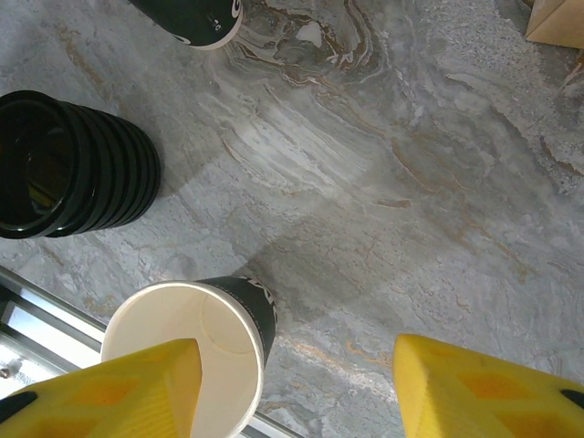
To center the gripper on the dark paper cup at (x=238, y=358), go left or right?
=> left
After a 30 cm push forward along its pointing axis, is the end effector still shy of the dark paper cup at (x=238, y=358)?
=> Nope.
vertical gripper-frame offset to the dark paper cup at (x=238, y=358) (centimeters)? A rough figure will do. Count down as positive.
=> 14
